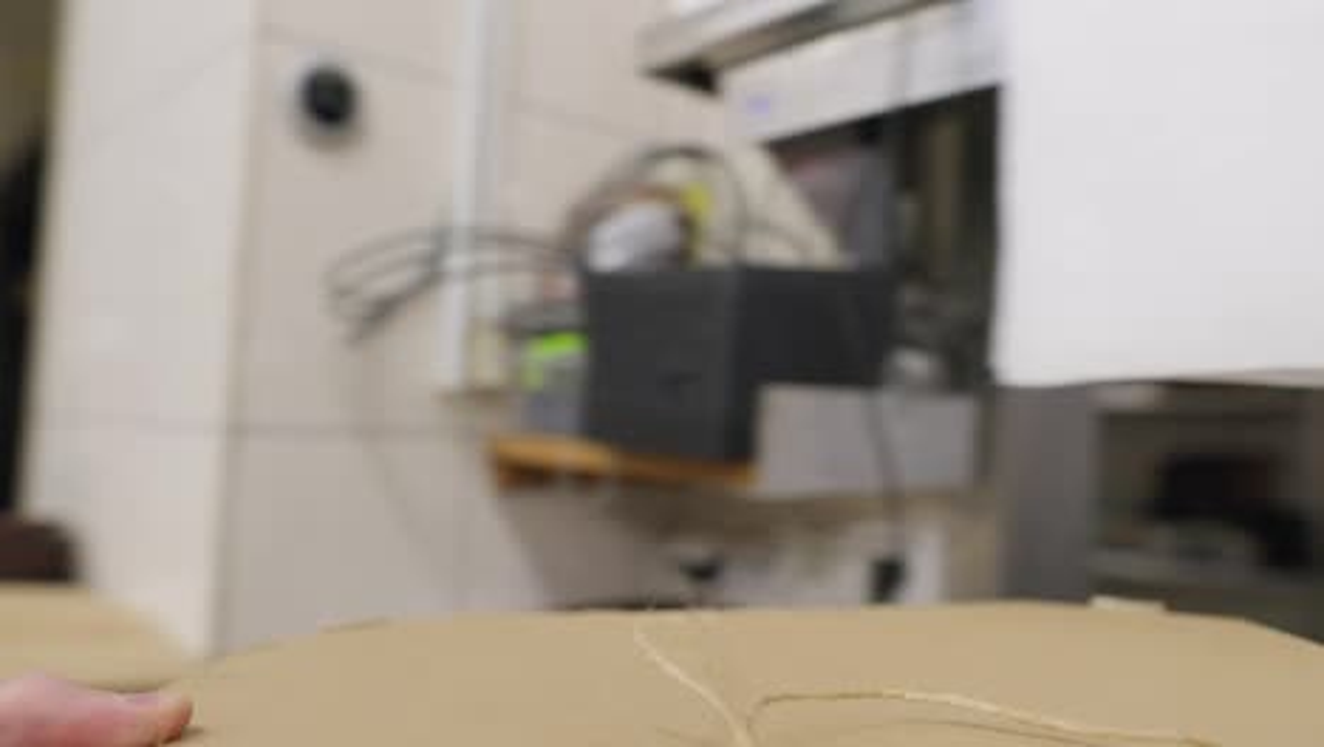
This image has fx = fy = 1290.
Operator: From end to end, how long is the dark rectangular device @ (722, 349)? Use cm. Round it. Digits only.
Robot: 30
Operator: Need the closer of the wooden shelf board @ (604, 465) and the dark rectangular device @ (722, 349) to the camera.
Robot: dark rectangular device
